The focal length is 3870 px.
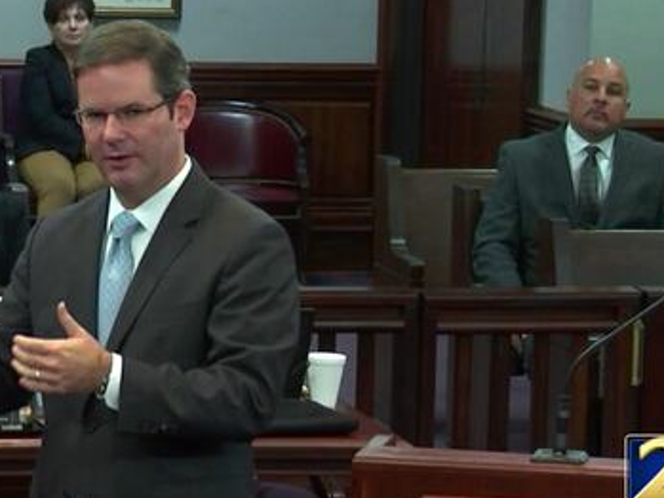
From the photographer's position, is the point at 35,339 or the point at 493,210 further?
the point at 493,210

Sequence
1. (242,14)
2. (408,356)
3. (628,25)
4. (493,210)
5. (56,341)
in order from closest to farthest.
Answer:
(56,341) → (408,356) → (493,210) → (628,25) → (242,14)

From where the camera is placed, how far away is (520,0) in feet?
60.8

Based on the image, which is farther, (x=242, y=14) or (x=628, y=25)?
(x=242, y=14)

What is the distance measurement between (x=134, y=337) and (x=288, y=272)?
247 millimetres

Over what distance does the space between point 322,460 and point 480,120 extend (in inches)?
476

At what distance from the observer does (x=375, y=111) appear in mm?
20548

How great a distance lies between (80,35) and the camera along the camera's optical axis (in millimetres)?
17981

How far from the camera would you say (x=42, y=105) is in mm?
17924

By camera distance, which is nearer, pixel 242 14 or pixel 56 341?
pixel 56 341

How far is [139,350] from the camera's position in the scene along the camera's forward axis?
5435mm

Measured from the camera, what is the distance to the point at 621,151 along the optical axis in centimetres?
1307

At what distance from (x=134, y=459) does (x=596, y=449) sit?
5.07m

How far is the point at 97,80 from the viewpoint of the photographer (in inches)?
210

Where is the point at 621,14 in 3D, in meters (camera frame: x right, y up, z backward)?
(1.28, 1.04, -17.16)

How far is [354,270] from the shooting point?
67.6ft

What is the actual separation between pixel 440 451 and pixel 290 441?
9.93 feet

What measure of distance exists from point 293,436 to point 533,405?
259 cm

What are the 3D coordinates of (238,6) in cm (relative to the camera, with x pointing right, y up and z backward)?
(-49, 128, -2034)

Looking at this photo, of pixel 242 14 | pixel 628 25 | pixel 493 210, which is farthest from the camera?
pixel 242 14

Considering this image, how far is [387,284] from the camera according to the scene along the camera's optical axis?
13.4 m

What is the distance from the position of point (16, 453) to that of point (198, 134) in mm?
11610

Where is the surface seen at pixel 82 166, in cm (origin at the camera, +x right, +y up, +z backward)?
(-117, 39, -1809)
